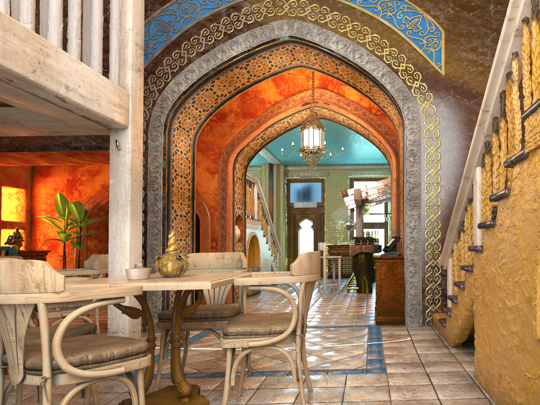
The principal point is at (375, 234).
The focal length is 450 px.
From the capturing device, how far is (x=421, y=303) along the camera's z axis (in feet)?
21.9

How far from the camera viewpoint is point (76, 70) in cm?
381

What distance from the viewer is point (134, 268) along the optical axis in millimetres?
3101

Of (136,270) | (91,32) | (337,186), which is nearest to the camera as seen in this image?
(136,270)

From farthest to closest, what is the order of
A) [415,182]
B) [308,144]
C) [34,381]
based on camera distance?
[308,144] → [415,182] → [34,381]

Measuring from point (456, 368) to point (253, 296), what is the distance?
25.9ft

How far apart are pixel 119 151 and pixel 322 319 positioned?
13.3 feet

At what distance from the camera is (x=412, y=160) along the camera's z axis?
22.0 feet

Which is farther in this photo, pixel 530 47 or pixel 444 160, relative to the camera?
pixel 444 160

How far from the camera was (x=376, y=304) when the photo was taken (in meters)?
7.44

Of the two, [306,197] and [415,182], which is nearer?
[415,182]

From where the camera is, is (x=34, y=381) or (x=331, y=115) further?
(x=331, y=115)

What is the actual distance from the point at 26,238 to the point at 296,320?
9.68 metres

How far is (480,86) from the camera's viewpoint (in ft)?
22.5

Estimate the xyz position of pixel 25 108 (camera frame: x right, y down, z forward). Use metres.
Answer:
(-3.25, -1.16, 4.11)

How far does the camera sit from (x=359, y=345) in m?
5.47

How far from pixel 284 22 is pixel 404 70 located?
6.36 ft

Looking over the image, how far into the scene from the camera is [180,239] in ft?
23.7

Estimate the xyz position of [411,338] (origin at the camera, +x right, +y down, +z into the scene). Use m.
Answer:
(0.45, 1.34, 5.82)

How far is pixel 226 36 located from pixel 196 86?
878 mm

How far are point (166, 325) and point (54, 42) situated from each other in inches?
97.1

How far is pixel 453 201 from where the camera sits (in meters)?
6.80

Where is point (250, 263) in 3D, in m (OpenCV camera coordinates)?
(-3.51, 0.81, 12.40)
